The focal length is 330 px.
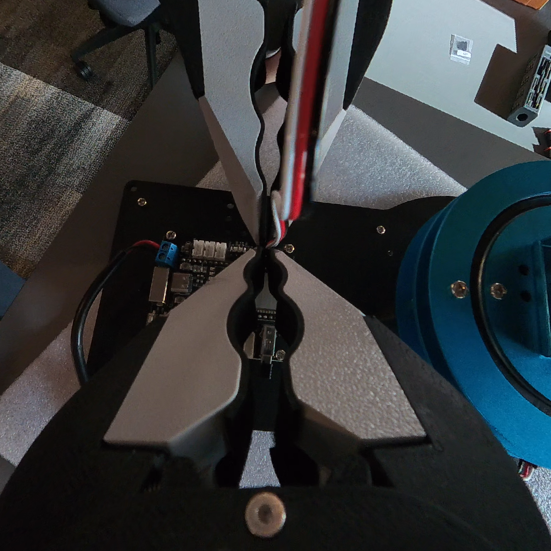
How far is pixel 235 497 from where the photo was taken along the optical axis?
51 millimetres

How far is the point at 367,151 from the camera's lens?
0.221 meters

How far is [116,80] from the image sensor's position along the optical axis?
1.414 metres

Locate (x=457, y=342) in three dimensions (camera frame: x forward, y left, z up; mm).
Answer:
(117, -64, -24)

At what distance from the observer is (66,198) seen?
1272mm

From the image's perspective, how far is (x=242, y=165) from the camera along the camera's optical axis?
140mm

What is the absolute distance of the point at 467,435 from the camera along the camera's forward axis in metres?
0.065

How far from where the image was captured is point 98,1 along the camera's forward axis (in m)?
0.935

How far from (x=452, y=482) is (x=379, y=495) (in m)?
0.015

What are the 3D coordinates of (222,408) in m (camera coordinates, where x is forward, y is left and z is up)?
(0.069, 0.011, -0.028)

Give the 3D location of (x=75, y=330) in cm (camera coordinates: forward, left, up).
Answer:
(15.8, 9.6, -2.7)

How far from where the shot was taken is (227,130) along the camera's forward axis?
137 millimetres

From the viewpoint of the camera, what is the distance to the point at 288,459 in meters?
0.169

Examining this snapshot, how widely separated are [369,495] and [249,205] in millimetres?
118

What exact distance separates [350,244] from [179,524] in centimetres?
17.1

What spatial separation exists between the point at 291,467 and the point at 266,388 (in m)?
0.041
